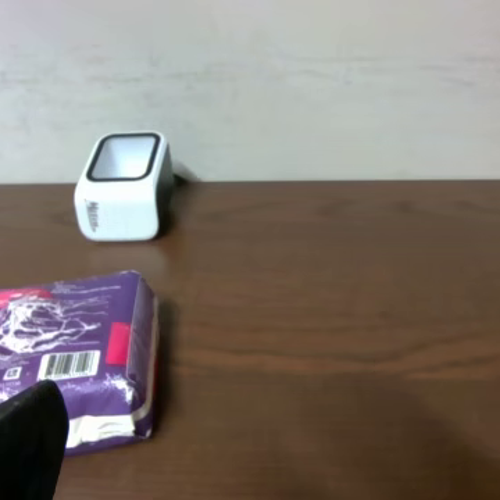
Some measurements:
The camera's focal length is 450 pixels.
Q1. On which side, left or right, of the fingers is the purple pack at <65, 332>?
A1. Left

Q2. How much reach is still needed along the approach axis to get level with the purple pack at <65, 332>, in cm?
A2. 16.0 centimeters

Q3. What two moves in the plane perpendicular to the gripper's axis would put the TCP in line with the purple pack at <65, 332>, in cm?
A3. Left: 13.6 centimeters, then down: 9.3 centimeters

